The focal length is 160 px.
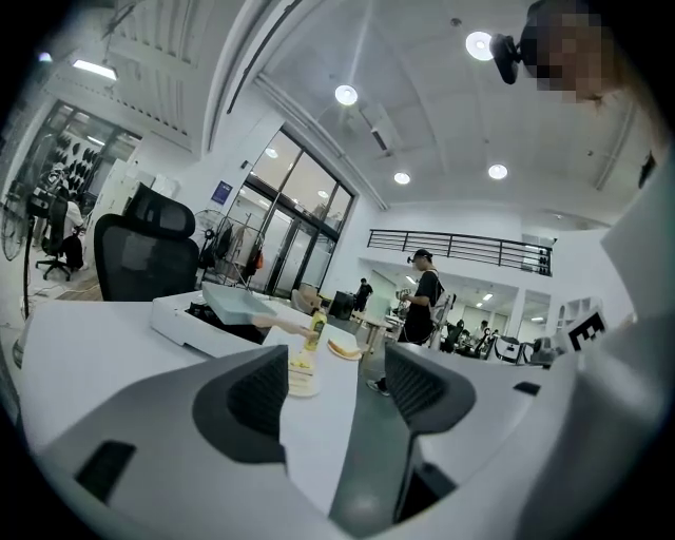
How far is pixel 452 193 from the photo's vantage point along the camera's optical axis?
450.6 cm

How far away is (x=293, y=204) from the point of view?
416.3 centimetres

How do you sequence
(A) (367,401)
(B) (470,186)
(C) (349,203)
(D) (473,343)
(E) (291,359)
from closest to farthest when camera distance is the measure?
(E) (291,359)
(A) (367,401)
(D) (473,343)
(B) (470,186)
(C) (349,203)

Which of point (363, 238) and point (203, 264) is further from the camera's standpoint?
point (363, 238)

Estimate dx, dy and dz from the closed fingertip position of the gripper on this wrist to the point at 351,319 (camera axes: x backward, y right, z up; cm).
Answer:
(-526.1, 42.8, -171.4)

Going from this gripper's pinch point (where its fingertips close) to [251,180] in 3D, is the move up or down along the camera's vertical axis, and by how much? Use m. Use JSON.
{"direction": "up", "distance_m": 2.136}

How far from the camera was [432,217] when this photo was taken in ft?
16.497

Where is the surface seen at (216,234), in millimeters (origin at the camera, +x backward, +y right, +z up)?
(-2711, -2454, 674)

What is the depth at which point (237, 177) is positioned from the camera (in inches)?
111.24

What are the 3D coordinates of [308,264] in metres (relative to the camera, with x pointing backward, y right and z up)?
(-4.940, -0.961, 0.126)

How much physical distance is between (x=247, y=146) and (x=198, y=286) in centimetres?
318.7

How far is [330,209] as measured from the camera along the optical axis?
5.272 meters

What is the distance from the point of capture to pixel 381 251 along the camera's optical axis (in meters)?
5.809

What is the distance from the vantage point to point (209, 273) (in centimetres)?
278.0

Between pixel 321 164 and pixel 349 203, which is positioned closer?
pixel 321 164

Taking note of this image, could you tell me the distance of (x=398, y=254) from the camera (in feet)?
17.592

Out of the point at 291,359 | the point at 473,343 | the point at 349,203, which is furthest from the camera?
the point at 349,203

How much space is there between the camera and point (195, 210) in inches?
93.84

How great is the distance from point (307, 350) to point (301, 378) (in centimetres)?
22.7

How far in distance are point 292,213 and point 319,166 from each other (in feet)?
6.262

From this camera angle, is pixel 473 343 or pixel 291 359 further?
pixel 473 343

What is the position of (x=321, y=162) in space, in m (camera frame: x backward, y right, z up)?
(-4.537, -0.574, 3.364)

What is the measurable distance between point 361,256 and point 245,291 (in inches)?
232.11

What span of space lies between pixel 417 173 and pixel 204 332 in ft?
19.861

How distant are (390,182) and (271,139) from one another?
13.813 feet

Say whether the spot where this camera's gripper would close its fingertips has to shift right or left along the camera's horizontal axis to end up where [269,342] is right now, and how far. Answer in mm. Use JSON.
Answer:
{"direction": "left", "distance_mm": 189}

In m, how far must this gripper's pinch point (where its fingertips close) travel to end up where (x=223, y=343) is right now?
0.349
